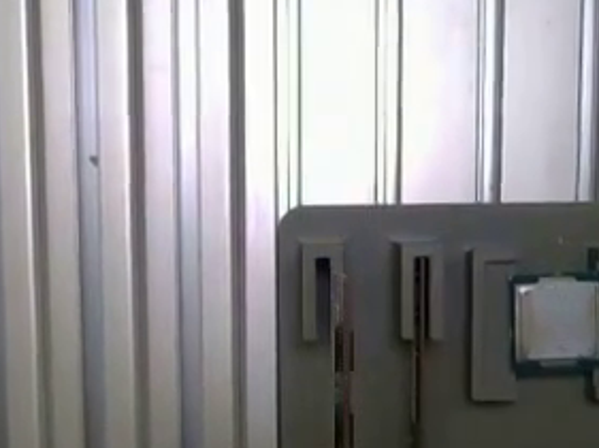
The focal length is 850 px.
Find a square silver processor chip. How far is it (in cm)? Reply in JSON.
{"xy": [561, 329], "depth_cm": 31.2}
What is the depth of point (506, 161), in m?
0.323
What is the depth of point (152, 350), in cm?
33.3
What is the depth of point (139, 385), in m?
0.335
